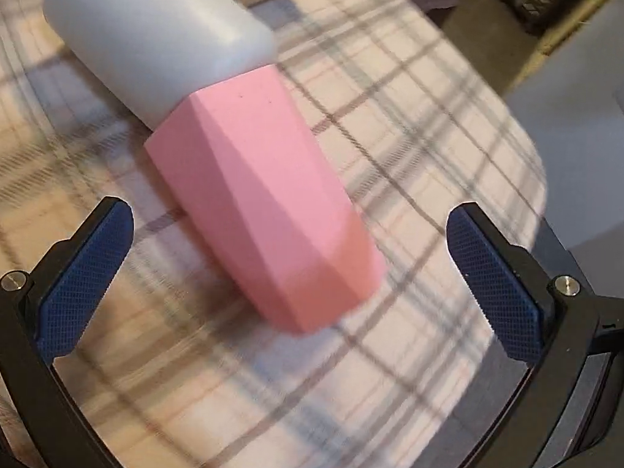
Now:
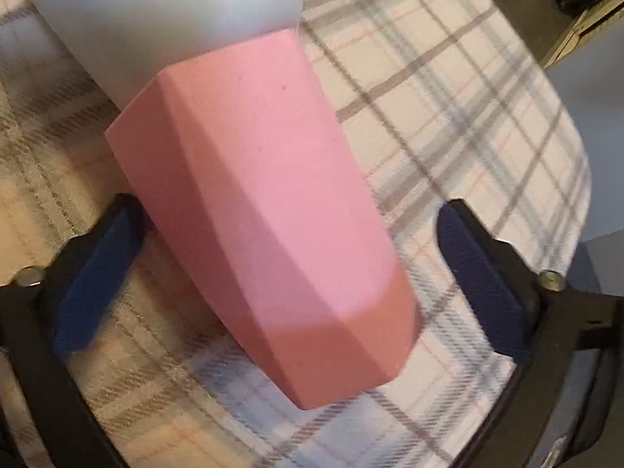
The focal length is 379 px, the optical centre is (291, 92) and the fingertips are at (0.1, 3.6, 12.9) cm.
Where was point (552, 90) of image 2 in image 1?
[500, 102]
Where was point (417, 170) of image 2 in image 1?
[377, 171]
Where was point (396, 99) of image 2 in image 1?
[356, 118]
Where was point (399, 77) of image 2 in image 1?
[358, 101]
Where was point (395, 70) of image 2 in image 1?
[354, 95]
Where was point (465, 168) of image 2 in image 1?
[420, 169]
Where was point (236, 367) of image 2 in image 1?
[247, 326]
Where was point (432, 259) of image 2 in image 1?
[398, 239]
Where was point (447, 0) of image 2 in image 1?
[398, 35]
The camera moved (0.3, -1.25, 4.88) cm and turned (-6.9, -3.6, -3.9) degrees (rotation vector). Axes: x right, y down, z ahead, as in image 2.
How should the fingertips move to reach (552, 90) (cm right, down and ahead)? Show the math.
Match in image 1: (500, 102)
Lens distortion: too large to triangulate
Depth: about 25.9 cm
Right of the camera: about 21.6 cm
Down from the camera: about -0.2 cm
From the fingertips = (right, down, depth) - fingertips = (21.6, -0.2, 25.9) - (0.1, 3.6, 12.9) = (21.5, -3.8, 13.0) cm
Would closing now pinch that exact spot? no
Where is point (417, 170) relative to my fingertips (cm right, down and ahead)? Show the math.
Match in image 1: (377, 171)
Lens distortion: small
With the camera's turn undone = (377, 171) rotated by (6.9, 3.6, 3.9) degrees = (397, 132)
Parallax in y = 132 - 170 = -38 px
Pixels from centre = 132 - 92 = 40 px
Depth = (focal length * move down - pixels from centre * move ahead) / parallax = (379 * (-1.25) - 40 * 4.88) / (-38) = (-473.75 - 195.2) / (-38) = -668.95 / (-38) = 17.6 cm
Right of the camera: about 6.2 cm
Down from the camera: about 3.8 cm
From the fingertips = (right, down, depth) - fingertips = (6.2, 3.8, 17.6) - (0.1, 3.6, 12.9) = (6.1, 0.2, 4.7) cm
Would closing now pinch that exact spot? no
